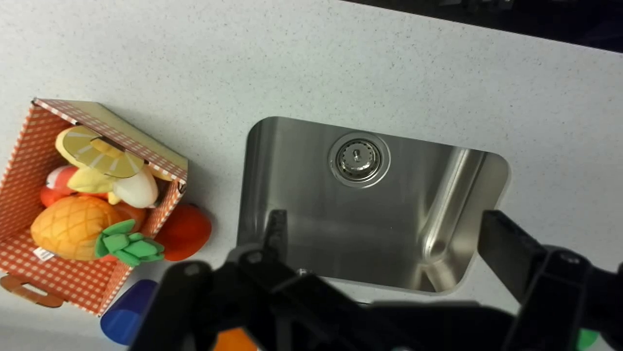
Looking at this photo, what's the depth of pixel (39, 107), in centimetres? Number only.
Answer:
38.5
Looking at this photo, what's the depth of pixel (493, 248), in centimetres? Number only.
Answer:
14.6
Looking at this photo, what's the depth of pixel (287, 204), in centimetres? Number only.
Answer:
61.1
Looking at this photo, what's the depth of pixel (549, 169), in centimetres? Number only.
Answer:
51.1
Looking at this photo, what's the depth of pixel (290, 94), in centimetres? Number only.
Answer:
46.9
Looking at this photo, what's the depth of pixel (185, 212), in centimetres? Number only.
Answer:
49.5
